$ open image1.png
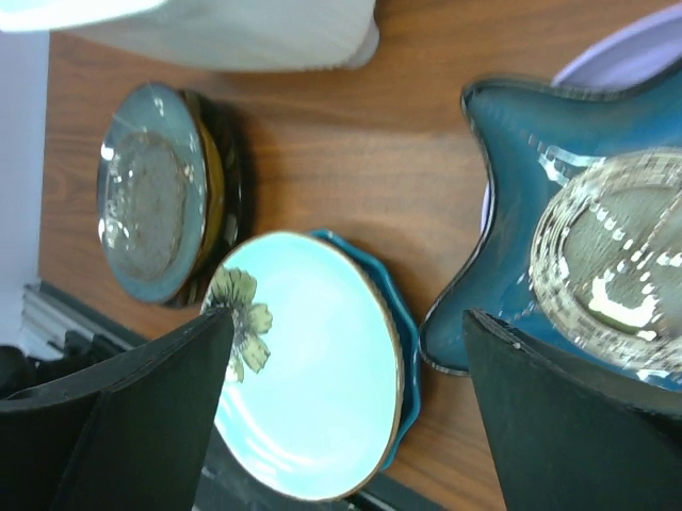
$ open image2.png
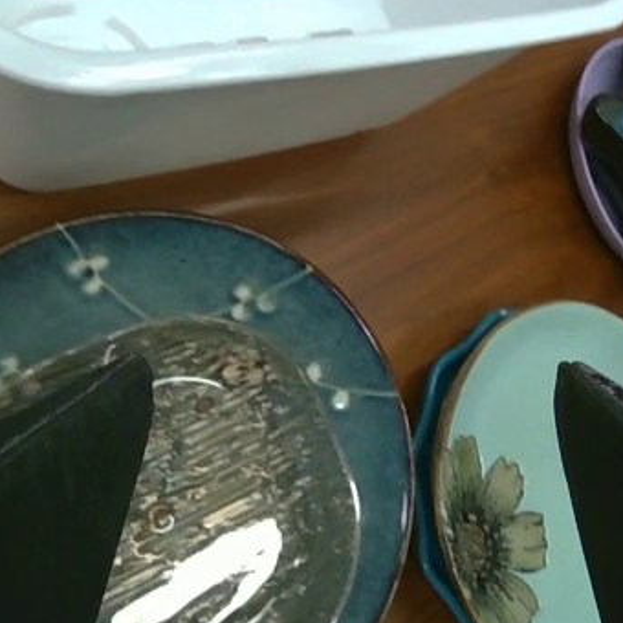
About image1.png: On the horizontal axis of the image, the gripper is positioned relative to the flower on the right.
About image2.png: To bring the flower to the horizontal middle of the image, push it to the left.
